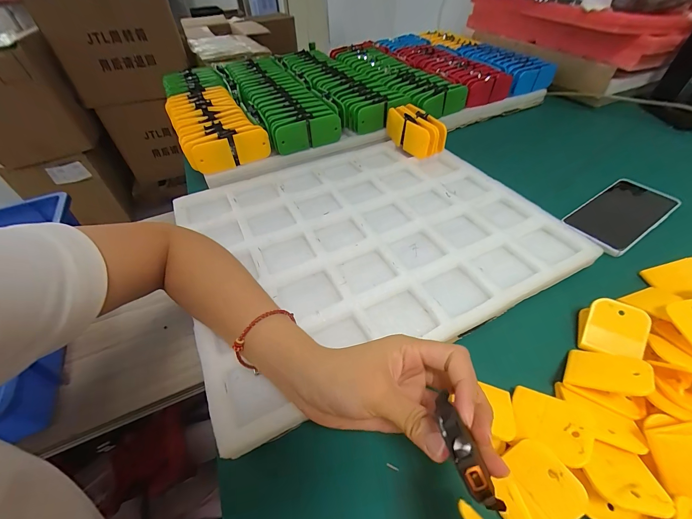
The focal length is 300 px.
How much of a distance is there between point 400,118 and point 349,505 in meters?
0.534

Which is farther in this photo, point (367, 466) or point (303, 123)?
point (303, 123)

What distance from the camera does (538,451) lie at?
0.703ft

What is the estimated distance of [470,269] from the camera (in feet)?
1.097

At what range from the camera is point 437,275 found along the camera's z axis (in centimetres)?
33.2

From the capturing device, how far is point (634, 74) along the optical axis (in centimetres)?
62.5

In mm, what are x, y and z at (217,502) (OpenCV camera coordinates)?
(-168, 317, 391)

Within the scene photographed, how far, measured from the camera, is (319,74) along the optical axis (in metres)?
0.652

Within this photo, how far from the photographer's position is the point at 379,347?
209mm

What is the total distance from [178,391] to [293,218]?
0.261 m

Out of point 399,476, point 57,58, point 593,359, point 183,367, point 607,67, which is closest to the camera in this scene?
point 399,476

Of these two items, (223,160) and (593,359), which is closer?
(593,359)

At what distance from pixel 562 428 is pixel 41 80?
1.763 metres

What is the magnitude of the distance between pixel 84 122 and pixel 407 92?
4.651 feet

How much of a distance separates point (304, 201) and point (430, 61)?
0.514 m

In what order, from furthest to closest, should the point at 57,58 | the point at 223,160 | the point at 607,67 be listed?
1. the point at 57,58
2. the point at 607,67
3. the point at 223,160

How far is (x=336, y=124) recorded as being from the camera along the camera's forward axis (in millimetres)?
503

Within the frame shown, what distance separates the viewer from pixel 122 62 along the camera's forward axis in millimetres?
1251

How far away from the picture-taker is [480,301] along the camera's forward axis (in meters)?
0.302

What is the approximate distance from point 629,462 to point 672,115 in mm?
747

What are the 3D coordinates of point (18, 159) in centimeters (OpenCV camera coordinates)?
(-135.9, -41.5, 124.3)

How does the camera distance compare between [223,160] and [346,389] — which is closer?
[346,389]

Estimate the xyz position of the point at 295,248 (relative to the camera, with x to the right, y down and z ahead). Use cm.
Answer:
(-6.1, -1.4, 36.3)
